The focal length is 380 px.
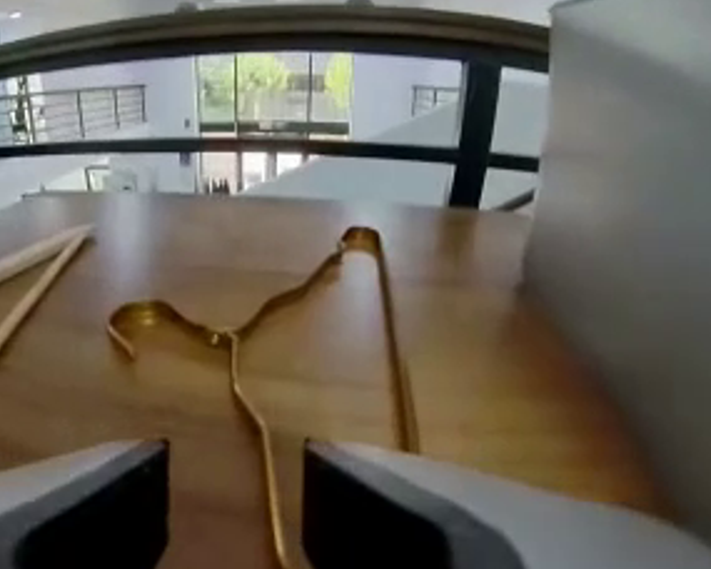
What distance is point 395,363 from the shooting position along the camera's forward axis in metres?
0.243

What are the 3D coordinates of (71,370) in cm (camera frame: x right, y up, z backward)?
(-16.7, -5.7, -18.0)

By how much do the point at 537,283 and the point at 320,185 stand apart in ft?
6.186

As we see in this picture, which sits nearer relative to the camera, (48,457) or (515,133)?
(48,457)

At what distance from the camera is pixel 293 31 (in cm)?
51.1

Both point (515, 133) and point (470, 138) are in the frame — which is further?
point (515, 133)

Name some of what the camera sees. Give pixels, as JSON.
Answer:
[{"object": "gold wire hanger", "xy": [260, 420]}]

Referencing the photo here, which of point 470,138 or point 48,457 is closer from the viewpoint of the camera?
point 48,457

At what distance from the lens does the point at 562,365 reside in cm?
26.2

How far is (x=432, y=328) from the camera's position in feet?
0.931

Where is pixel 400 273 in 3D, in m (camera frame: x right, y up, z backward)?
(0.041, 0.010, -0.354)

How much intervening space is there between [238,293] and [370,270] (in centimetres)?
12.5

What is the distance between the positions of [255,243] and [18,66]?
0.649 m

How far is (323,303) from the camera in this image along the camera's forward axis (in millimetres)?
294

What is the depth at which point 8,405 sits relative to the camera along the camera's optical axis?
0.476 ft

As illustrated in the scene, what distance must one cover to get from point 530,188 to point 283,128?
635.8cm

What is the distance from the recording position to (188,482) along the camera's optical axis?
14.5 centimetres

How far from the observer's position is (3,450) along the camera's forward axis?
4.86 inches
